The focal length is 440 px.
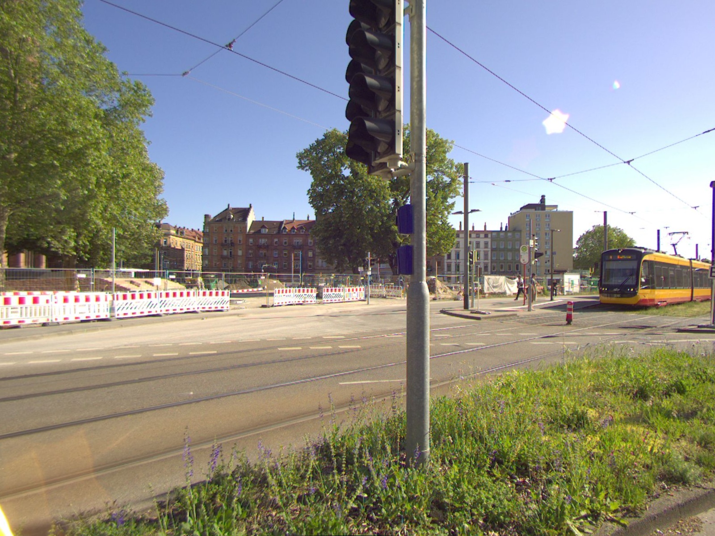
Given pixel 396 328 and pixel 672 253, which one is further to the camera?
pixel 672 253

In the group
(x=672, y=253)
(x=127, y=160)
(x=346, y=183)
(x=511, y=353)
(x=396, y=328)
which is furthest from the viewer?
(x=346, y=183)

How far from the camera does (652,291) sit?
84.5ft

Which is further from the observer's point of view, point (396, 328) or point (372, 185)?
point (372, 185)

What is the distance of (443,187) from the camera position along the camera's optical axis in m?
60.1

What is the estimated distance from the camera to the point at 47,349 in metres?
9.14

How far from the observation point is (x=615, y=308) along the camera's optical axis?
76.2 feet

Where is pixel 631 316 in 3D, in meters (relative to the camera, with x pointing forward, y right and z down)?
(18.41, 11.41, 1.93)

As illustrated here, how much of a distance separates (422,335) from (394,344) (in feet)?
6.28

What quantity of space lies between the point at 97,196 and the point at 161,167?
15.6 meters

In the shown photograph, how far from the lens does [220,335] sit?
37.1 feet

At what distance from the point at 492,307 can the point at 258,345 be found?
1535cm

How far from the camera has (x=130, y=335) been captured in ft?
38.0

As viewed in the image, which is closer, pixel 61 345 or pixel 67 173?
pixel 61 345

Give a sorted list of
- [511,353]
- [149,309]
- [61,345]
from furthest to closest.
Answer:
[149,309], [61,345], [511,353]

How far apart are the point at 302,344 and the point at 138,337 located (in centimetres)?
438

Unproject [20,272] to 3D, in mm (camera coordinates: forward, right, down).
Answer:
(56482, -43555, 502)

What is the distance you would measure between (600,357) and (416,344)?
369 cm

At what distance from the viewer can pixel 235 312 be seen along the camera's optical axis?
2088 cm

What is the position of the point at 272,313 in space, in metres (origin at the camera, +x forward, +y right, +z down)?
(19.40, -3.75, 1.94)

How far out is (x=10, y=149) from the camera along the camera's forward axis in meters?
27.2

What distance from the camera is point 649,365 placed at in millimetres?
6501

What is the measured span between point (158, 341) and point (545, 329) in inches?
421
